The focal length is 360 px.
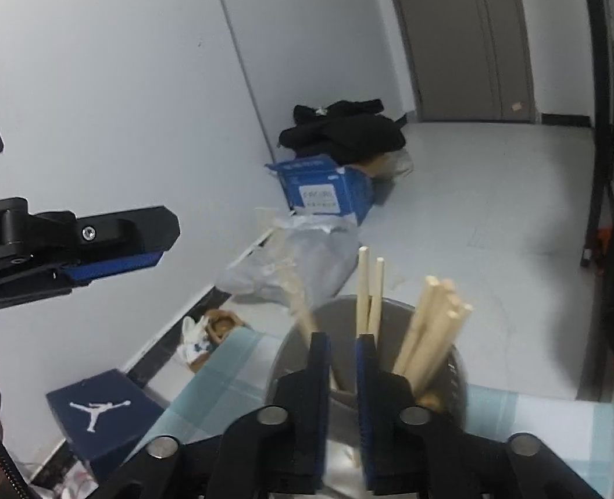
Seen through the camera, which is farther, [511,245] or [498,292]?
[511,245]

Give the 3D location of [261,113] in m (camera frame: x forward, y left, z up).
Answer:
(1.292, 0.181, 0.515)

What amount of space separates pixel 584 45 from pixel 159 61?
217.0 centimetres

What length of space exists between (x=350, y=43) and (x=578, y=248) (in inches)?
60.38

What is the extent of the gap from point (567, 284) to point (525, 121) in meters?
1.58

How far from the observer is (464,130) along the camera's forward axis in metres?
2.01

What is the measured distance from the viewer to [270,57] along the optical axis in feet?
4.20

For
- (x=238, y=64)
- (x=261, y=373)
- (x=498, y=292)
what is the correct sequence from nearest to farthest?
(x=261, y=373)
(x=498, y=292)
(x=238, y=64)

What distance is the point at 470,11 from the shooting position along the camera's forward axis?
66.10 inches

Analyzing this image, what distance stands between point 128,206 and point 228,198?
375 millimetres

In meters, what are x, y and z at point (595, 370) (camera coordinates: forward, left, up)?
(0.567, -0.628, -0.272)

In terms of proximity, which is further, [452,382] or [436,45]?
[436,45]

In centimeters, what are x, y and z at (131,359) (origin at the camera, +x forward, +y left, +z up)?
(96.5, 54.3, -32.9)

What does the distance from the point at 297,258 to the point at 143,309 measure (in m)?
0.50

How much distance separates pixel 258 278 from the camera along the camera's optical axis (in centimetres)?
103.6

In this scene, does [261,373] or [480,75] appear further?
[480,75]

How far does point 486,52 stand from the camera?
1.79m

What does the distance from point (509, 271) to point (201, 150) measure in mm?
1030

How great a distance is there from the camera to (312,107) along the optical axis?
1508mm

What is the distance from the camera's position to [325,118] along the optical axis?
1243mm

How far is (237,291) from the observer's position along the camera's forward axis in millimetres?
1071

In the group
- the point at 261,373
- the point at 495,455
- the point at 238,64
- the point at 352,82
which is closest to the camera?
the point at 495,455

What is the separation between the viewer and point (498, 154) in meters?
1.60
